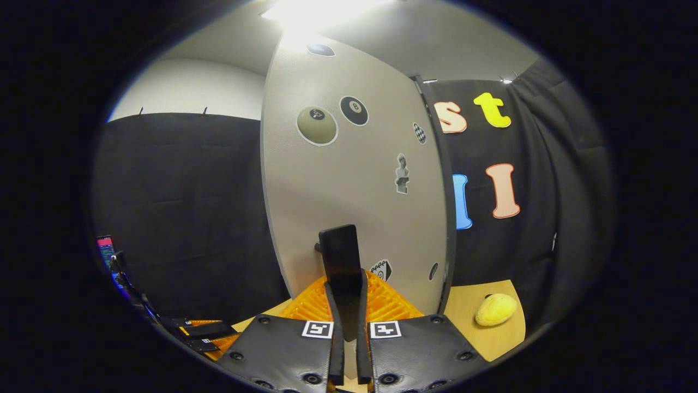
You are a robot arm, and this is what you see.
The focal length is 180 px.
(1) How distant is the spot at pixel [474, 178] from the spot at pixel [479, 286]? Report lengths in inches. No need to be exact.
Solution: about 24 inches
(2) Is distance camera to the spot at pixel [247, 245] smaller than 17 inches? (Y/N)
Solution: N
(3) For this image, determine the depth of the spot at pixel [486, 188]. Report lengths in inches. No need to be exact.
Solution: about 26 inches
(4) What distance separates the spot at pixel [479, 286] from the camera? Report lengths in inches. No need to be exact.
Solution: about 22 inches
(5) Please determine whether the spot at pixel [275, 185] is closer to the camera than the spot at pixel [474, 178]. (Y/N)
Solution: Y
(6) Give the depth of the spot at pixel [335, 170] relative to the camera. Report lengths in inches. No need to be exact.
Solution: about 6 inches
